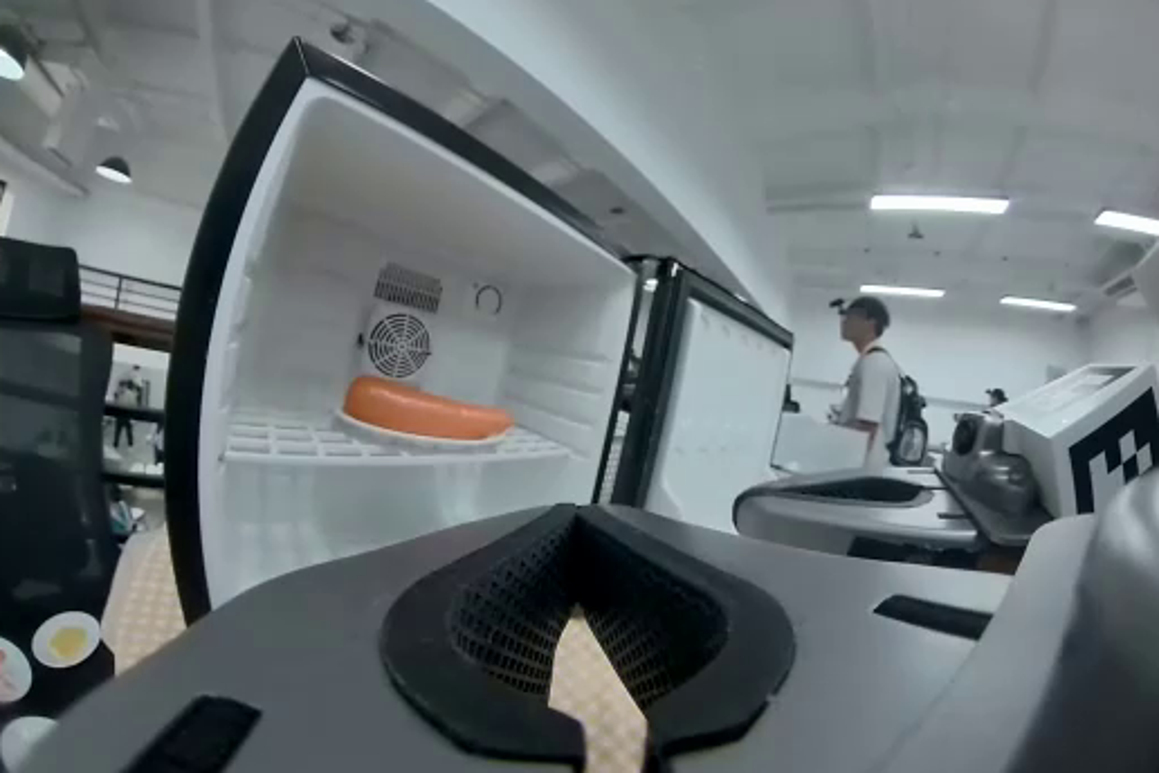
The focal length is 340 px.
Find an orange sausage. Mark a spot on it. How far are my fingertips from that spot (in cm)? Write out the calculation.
Where the fingertips would meet: at (590, 495), depth ≈ 11.0 cm
Orange sausage: at (427, 410), depth ≈ 30.6 cm
Ahead = object depth - fingertip depth = 30.6 - 11.0 = 19.6 cm
Right of the fingertips ≈ -14.0 cm
Down from the fingertips ≈ 1.4 cm
Distance = √(ahead² + right² + down²) = √(19.6² + (-14.0)² + 1.4²) = 24.1 cm
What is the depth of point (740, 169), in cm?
285.9
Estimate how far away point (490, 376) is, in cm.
51.7
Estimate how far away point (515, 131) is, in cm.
298.2
